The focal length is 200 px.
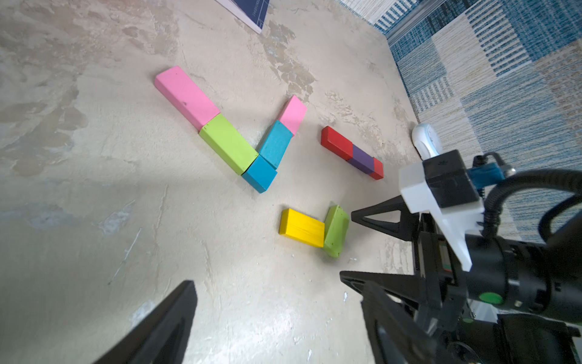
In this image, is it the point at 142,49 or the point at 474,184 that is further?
the point at 142,49

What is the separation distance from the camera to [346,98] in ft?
1.356

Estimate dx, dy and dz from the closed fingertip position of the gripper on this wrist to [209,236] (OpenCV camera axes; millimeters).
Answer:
(-67, 2, 95)

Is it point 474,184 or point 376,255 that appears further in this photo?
point 376,255

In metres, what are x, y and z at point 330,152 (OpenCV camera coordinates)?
(0.080, -0.038, 0.332)

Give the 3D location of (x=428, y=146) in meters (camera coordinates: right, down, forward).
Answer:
(0.377, -0.072, 0.519)

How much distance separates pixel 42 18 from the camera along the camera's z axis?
0.166 meters

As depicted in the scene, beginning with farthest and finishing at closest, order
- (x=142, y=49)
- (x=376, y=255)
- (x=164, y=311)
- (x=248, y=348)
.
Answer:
(x=376, y=255), (x=142, y=49), (x=248, y=348), (x=164, y=311)

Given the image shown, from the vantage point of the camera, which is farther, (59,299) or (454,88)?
(454,88)

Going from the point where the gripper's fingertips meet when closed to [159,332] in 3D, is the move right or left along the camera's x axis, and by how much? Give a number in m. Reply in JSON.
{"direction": "left", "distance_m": 0.041}

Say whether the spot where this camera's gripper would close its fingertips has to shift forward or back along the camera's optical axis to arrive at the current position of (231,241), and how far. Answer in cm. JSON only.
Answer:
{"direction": "forward", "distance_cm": 10.5}

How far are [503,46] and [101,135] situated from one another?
2.778 feet

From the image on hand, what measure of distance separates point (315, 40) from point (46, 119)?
0.417 meters

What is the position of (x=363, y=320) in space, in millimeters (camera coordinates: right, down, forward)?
(107, 177, 266)

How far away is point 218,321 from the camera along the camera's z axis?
0.175 metres

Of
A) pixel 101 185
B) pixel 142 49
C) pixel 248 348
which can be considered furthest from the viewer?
pixel 142 49

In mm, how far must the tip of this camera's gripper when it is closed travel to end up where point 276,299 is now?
133

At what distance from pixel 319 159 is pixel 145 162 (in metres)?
0.219

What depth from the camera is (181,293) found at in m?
0.084

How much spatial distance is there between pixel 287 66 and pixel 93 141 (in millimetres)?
270

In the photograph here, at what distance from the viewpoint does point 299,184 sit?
0.272m

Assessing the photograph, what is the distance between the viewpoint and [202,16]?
0.261 m

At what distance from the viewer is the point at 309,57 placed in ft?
1.227

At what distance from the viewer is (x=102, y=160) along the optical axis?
0.162 meters

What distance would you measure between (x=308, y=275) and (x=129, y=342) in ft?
0.665

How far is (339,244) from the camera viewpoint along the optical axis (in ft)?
0.867

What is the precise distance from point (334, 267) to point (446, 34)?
2.458 feet
